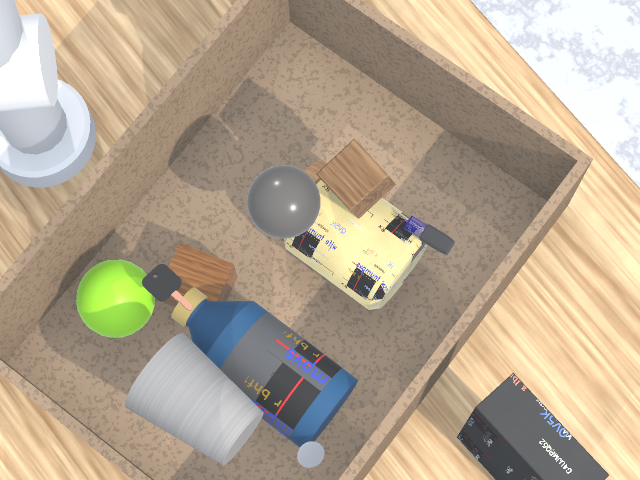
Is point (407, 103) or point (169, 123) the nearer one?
point (169, 123)

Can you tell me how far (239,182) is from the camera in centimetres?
114.1

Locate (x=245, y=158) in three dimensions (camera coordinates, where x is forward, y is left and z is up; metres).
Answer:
(1.147, 0.064, 0.070)

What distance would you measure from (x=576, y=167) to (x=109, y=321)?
0.383 metres

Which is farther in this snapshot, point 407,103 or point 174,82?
point 407,103

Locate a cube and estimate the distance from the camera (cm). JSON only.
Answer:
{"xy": [356, 179], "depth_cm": 101.2}

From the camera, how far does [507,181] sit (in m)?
1.138

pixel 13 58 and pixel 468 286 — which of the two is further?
pixel 468 286

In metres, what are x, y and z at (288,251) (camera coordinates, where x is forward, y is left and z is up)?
(1.124, 0.026, -0.010)

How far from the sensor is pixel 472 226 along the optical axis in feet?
3.698

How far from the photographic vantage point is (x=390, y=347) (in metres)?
1.100

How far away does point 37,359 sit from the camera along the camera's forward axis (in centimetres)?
110.3

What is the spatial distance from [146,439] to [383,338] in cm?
21.0

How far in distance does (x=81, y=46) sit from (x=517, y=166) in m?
0.397

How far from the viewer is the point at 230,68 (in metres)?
1.123

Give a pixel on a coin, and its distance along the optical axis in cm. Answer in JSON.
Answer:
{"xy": [310, 454], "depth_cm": 101.0}

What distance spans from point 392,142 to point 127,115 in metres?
0.232

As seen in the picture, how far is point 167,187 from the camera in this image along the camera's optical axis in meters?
1.141

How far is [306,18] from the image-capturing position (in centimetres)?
114.8
